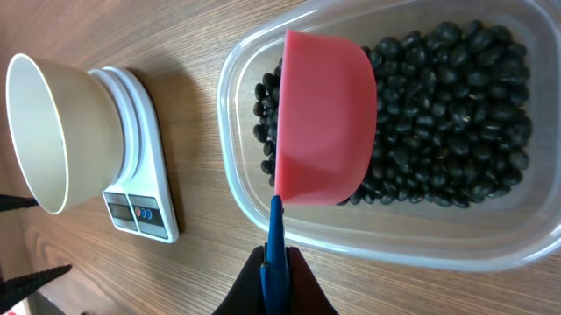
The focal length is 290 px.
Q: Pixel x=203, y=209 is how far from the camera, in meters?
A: 0.315 m
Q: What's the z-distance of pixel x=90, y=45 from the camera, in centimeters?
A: 40.0 cm
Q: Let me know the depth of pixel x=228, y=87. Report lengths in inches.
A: 6.5 in
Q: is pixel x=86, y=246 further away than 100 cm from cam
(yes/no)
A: no
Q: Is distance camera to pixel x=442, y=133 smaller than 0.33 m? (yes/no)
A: yes
